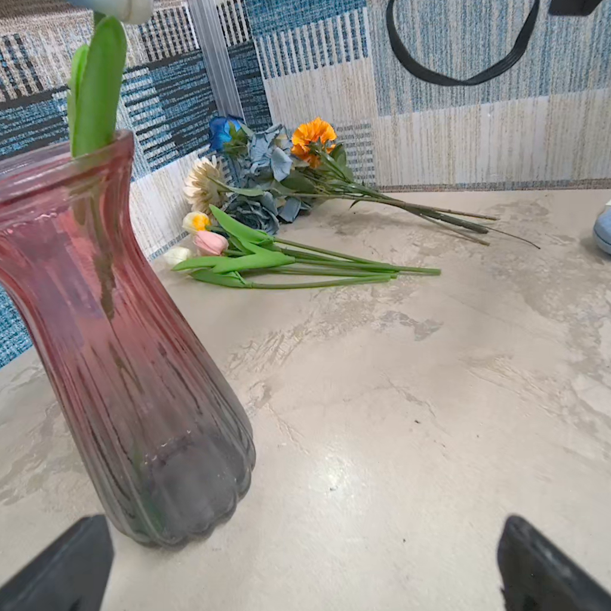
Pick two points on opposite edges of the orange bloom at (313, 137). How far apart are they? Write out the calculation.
True size ≈ 6.5 cm
Opposite edges: (299, 158), (325, 121)
Apparent size = √((325 − 299)² + (158 − 121)²) = 45 px
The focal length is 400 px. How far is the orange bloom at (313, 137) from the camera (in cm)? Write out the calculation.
Depth = focal length × true size / apparent size = 400 × 6.5 / 45 = 57.8 cm
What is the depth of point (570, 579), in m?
0.07
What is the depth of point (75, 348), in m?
0.19
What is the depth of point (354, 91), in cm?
66.3
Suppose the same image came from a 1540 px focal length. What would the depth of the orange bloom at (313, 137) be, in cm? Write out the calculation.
Depth = focal length × true size / apparent size = 1540 × 6.5 / 45 = 222.4 cm
